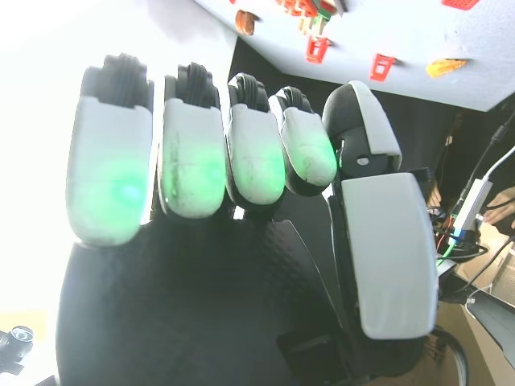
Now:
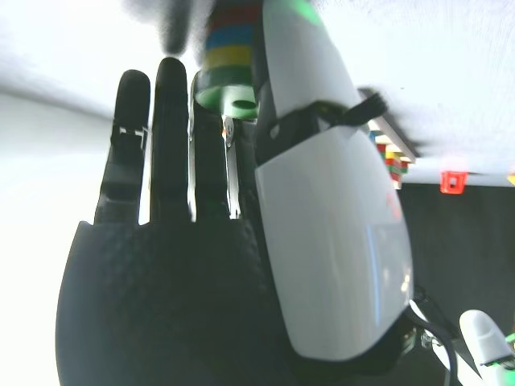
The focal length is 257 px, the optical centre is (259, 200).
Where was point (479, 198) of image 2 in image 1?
[410, 118]
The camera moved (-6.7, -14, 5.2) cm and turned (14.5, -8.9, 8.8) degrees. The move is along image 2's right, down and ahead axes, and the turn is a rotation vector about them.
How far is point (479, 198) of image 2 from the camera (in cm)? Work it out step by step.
Same point in image 1: (410, 118)
Lens distortion: too large to triangulate
Depth by eye ≈ 73.4 cm
